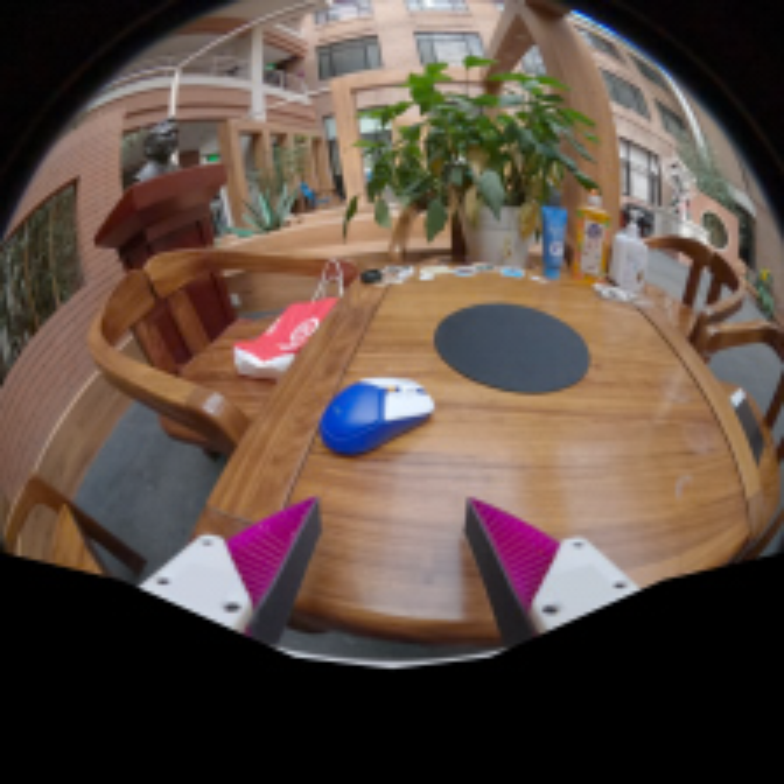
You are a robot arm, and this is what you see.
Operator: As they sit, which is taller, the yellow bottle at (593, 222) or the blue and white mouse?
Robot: the yellow bottle
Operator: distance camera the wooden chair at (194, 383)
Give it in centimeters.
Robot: ~71.3 centimetres
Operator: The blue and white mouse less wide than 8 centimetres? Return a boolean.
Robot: true
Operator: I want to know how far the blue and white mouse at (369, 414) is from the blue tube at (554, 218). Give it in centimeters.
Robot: ~55.7 centimetres
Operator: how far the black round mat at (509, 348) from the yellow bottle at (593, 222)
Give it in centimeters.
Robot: ~40.0 centimetres
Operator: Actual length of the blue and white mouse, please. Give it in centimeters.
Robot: ~9.5 centimetres
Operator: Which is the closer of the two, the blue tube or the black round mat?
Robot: the black round mat
